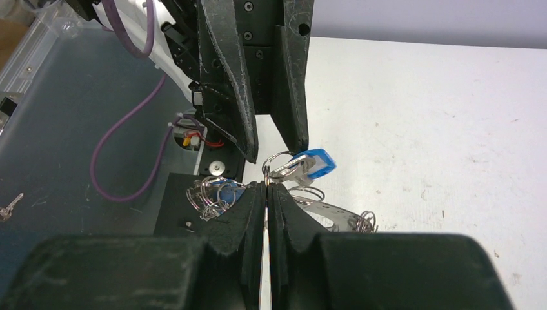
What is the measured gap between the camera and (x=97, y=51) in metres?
0.65

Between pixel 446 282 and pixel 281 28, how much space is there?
0.16 m

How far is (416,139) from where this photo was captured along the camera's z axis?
1.728ft

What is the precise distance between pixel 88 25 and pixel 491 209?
944 millimetres

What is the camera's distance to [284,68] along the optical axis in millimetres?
164

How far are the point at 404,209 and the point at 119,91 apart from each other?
0.61 metres

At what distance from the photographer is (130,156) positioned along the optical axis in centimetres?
52.9

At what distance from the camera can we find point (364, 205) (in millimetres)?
476

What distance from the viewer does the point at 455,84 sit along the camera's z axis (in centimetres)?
57.9

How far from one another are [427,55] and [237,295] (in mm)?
702

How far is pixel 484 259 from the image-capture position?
0.106 ft

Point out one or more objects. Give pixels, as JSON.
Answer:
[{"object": "flat grey keyring", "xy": [329, 210]}, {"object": "blue-headed key", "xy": [313, 163]}]

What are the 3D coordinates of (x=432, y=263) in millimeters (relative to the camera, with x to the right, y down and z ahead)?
(18, 12, 32)

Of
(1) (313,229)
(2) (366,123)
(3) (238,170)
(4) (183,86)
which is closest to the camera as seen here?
(1) (313,229)

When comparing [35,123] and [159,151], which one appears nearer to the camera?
[159,151]

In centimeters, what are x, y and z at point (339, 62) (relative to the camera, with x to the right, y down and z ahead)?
(14.9, -20.1, 61.3)

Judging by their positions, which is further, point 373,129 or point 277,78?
point 373,129

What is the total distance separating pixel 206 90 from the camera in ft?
0.62
